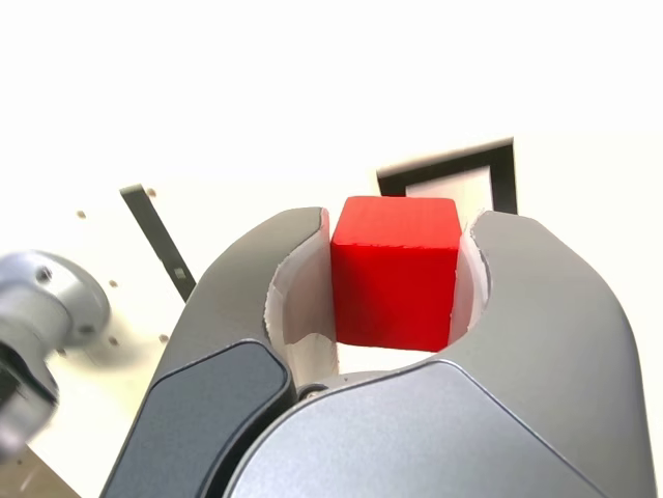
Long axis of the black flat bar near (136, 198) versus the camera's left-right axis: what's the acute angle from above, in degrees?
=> 73
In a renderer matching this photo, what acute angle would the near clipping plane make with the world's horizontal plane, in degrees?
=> 30
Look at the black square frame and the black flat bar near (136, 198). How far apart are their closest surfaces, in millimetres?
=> 171
